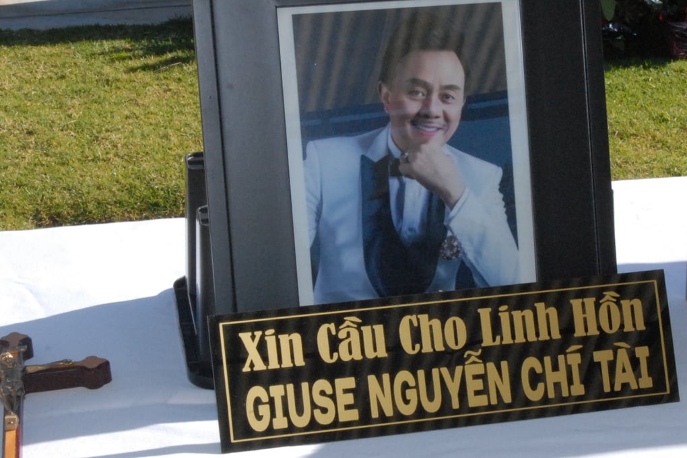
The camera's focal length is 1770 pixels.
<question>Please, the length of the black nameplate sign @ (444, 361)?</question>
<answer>In the real world, the longest dimension of the black nameplate sign @ (444, 361) is about 1.2 feet.</answer>
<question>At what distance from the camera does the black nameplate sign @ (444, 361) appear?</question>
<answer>The distance between the lens and the black nameplate sign @ (444, 361) is 4.8 feet.</answer>
